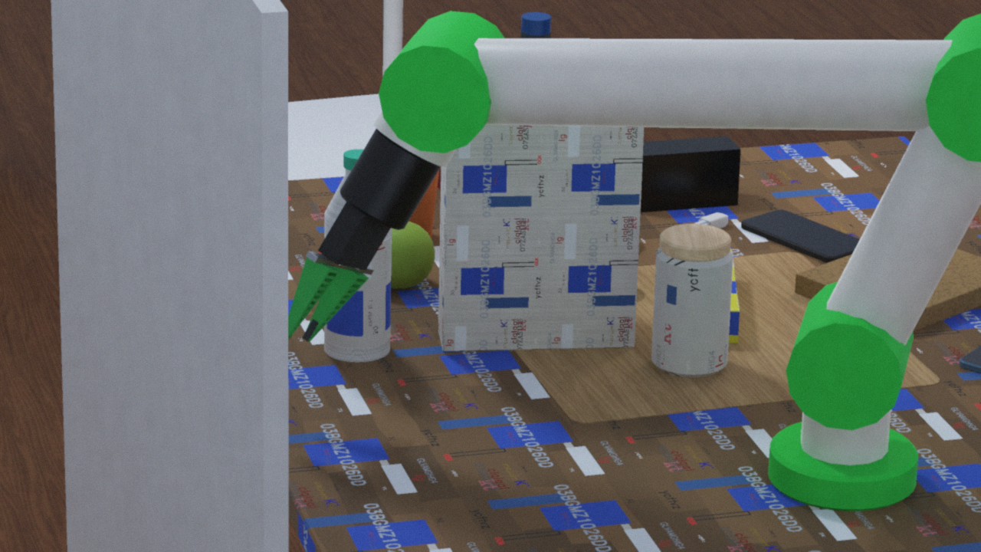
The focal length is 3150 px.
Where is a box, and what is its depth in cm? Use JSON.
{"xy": [540, 238], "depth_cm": 316.5}
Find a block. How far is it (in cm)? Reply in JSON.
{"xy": [690, 174], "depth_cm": 359.0}
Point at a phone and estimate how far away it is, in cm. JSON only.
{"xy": [802, 234], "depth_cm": 351.3}
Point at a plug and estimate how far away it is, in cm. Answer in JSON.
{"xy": [714, 220], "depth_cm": 353.6}
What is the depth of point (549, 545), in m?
2.80
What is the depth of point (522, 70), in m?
2.89
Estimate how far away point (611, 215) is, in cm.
316.4
